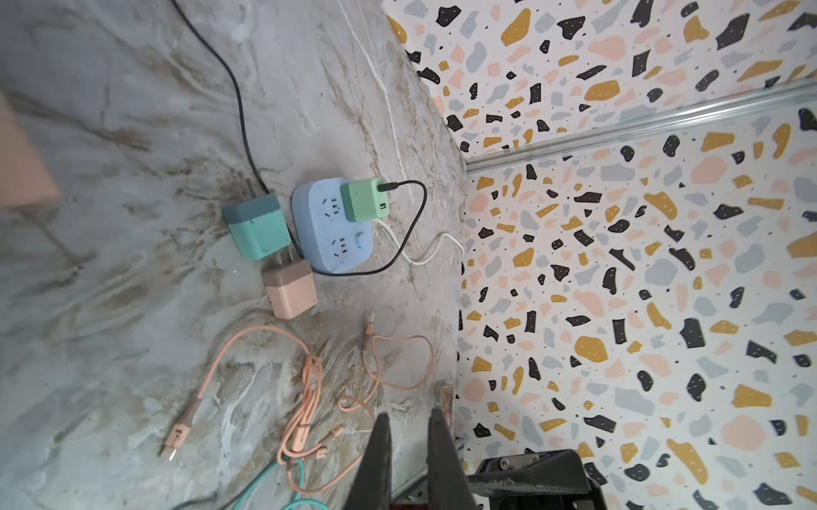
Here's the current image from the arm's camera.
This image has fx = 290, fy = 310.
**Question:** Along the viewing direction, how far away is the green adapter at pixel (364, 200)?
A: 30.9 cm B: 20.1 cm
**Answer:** A

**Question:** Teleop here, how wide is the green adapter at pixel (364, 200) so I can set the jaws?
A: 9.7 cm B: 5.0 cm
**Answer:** B

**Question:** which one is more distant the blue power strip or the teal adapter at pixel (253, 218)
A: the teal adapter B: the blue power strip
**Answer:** B

